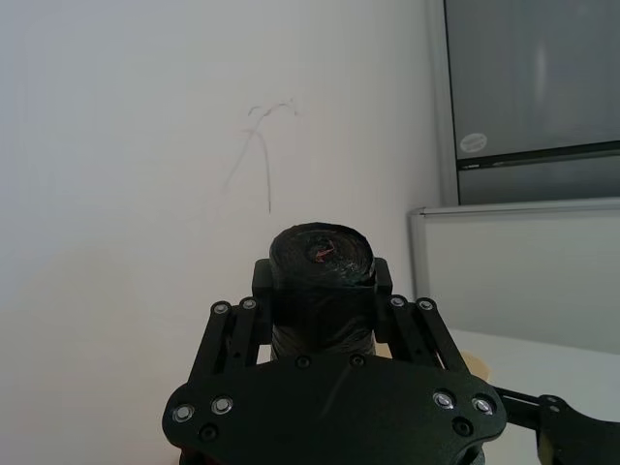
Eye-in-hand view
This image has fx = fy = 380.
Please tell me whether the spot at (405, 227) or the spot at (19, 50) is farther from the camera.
the spot at (405, 227)

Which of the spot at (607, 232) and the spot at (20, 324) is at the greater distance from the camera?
the spot at (607, 232)

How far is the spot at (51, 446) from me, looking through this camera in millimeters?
301 millimetres

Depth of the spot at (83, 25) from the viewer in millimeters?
308 millimetres

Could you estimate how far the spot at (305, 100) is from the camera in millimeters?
567 millimetres

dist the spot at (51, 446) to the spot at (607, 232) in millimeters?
975 millimetres

